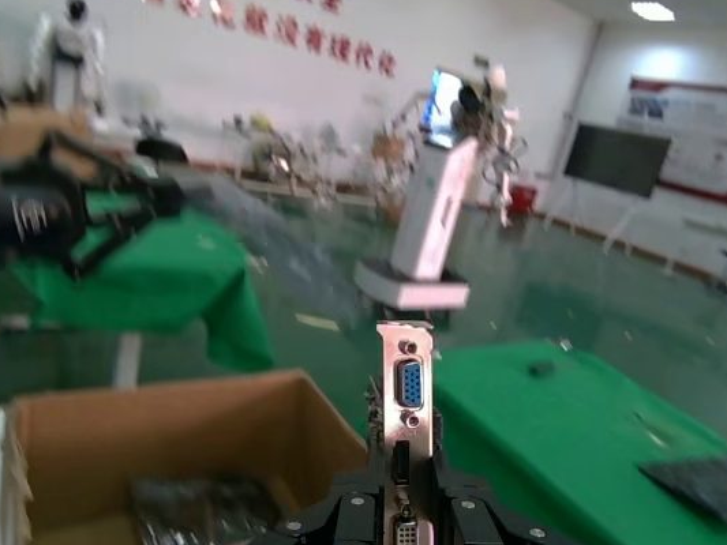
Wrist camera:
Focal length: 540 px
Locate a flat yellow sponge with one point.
not visible
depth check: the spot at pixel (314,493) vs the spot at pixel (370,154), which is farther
the spot at pixel (370,154)
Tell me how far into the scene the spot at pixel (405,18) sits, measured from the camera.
around 7.17 m
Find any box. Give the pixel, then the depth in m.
(146,470), 0.61 m
